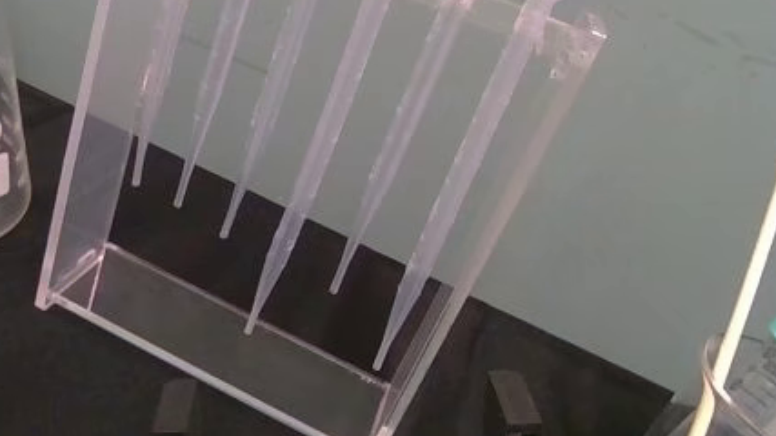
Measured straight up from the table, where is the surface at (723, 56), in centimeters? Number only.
14
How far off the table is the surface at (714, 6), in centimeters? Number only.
18
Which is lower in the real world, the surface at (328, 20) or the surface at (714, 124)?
surface at (328, 20)
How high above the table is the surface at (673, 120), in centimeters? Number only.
8
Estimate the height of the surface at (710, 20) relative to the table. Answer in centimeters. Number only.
17
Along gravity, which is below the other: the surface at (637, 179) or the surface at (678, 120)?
surface at (637, 179)
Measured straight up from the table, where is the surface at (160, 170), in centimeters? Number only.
0
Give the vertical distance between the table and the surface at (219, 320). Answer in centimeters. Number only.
0
